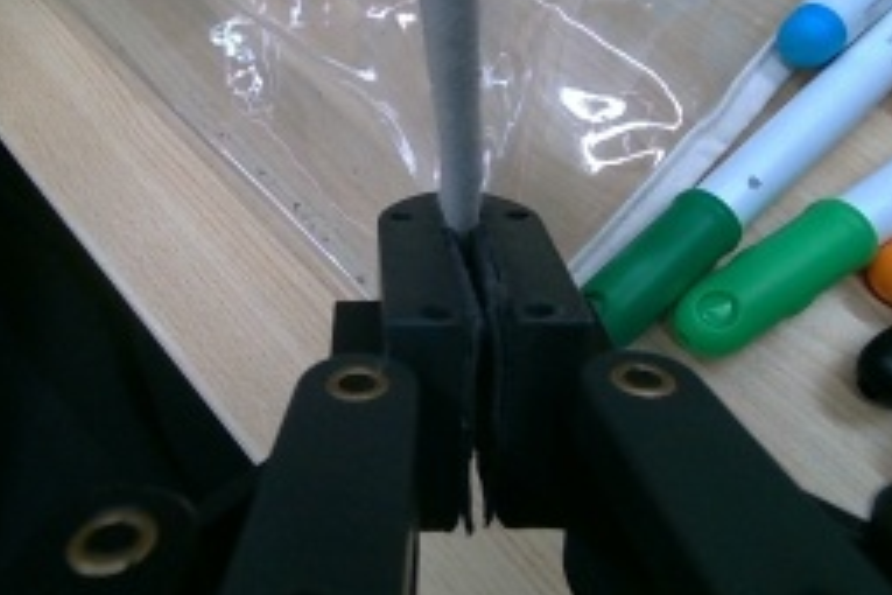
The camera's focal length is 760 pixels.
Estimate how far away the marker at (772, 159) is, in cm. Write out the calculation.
Real size ≈ 1.3 cm
Edge pixels: (752, 137), (792, 181)
Apparent size = sqrt((792 - 752)^2 + (181 - 137)^2) = 59 px
Depth = focal length * real size / apparent size = 760 * 1.3 / 59 = 16.7 cm
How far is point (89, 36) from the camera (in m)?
0.230
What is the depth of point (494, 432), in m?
0.078
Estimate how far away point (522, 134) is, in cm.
20.0
